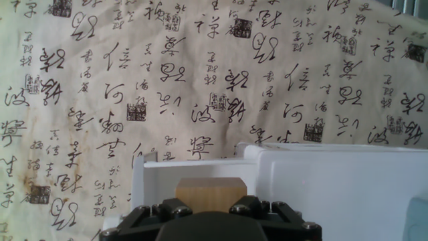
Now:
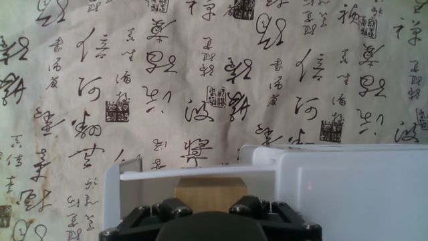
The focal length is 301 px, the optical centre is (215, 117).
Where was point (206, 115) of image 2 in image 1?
[209, 117]
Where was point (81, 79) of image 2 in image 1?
[107, 85]
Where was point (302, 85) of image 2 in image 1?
[290, 93]
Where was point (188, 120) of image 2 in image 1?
[194, 120]
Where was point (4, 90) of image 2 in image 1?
[45, 92]
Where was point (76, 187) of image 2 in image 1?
[102, 173]
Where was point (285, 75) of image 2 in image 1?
[275, 85]
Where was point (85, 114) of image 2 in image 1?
[110, 114]
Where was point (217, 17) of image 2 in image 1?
[220, 35]
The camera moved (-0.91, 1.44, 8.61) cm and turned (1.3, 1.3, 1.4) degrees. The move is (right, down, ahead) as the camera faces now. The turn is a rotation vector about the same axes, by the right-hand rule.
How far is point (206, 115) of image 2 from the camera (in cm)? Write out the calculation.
Match in image 1: (209, 117)
Lens distortion: small
Corrected for the turn = (209, 117) rotated by (-1.3, -1.3, -1.4) degrees = (202, 124)
Shift in y = 124 − 115 = 9 px, too small to triangulate
Estimated depth ≈ 41.2 cm
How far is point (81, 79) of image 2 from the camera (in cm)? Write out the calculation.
Match in image 1: (107, 85)
Lens distortion: small
Corrected for the turn = (107, 85) rotated by (-1.3, -1.3, -1.4) degrees = (99, 94)
Shift in x = 99 − 81 = 18 px
Pixels from centre = 99 − 215 = -116 px
Depth = (focal length × move right − pixels from centre × move ahead) / shift = (301 × (-0.91) − (-116) × 8.61) / 18 = (-273.91 − (-998.76)) / 18 = 724.85 / 18 = 40.3 cm
